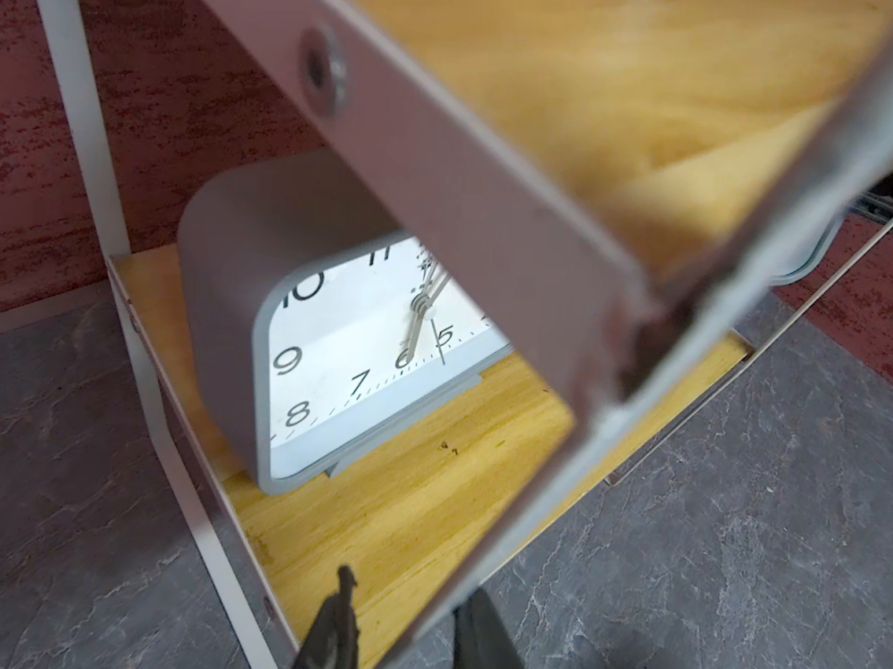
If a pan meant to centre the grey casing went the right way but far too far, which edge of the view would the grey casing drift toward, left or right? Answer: right
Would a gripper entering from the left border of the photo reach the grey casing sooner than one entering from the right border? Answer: yes
